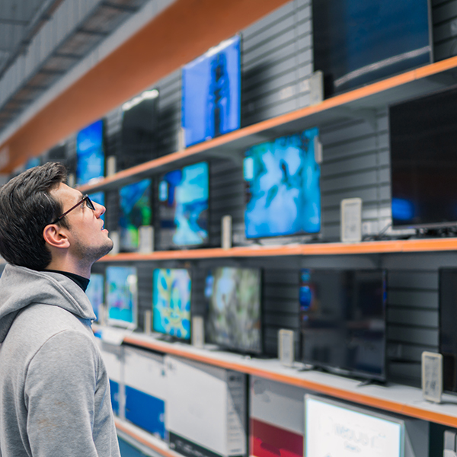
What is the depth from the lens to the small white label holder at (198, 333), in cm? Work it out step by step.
Opposite edges: (198, 315), (198, 348)
Real size across the view ≈ 19.4 cm
Apparent size = 348 - 315 = 33 px
Focal length ≈ 500 px
Depth = focal length * real size / apparent size = 500 * 19.4 / 33 = 293.9 cm
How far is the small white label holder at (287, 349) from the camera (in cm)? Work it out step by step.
Opposite edges: (286, 329), (285, 365)
Real size across the view ≈ 17.2 cm
Apparent size = sqrt((286 - 285)^2 + (365 - 329)^2) = 36 px
Depth = focal length * real size / apparent size = 500 * 17.2 / 36 = 238.9 cm
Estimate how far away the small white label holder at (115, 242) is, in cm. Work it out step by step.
Opposite edges: (114, 230), (114, 254)
Real size across the view ≈ 20.2 cm
Apparent size = 254 - 230 = 24 px
Depth = focal length * real size / apparent size = 500 * 20.2 / 24 = 420.8 cm
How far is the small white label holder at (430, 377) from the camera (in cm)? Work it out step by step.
Opposite edges: (432, 352), (432, 401)
Real size across the view ≈ 16.6 cm
Apparent size = 401 - 352 = 49 px
Depth = focal length * real size / apparent size = 500 * 16.6 / 49 = 169.4 cm
